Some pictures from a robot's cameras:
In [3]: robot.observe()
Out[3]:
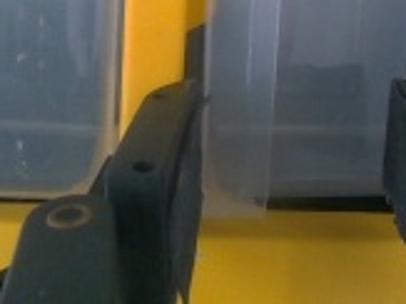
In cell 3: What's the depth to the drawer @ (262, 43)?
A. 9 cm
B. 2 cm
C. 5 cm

A.

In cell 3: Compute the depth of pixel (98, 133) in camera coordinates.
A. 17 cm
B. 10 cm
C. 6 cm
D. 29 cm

B.

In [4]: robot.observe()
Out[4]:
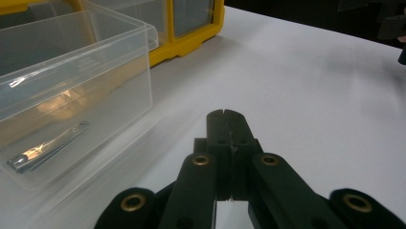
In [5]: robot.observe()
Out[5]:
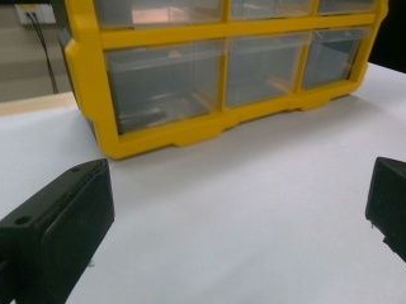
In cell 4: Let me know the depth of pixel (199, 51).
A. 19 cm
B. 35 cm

B.

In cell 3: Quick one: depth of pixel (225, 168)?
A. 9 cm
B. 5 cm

A.

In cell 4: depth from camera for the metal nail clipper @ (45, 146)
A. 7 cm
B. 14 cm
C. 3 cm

B.

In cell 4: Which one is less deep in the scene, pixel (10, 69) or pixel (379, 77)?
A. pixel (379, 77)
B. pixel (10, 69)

B.

